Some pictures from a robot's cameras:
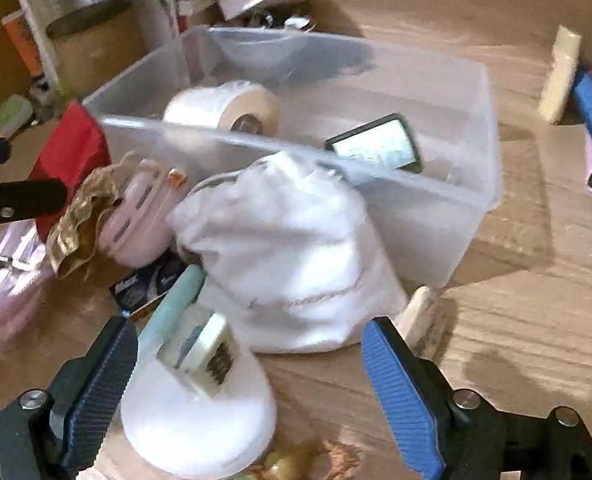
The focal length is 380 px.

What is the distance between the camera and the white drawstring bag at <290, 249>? 0.160 metres.
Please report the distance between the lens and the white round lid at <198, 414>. 0.134 metres.
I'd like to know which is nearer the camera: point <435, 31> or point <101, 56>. Point <101, 56>.
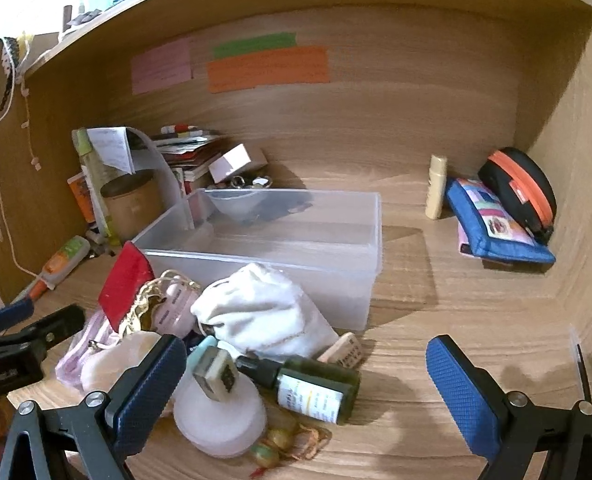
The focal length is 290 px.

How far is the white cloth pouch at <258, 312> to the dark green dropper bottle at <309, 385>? 0.069 metres.
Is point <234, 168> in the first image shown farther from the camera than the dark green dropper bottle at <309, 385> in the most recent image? Yes.
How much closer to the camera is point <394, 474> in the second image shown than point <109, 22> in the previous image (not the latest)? 0.142 metres.
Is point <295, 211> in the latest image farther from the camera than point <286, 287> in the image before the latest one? Yes.
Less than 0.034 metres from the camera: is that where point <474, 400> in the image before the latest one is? No.
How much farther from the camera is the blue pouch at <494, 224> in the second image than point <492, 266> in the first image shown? 0.070 metres.
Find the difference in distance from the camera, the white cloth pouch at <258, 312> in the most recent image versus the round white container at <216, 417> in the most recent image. 0.052 metres.
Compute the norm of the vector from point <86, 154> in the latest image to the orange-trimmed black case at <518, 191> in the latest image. 0.613 metres.
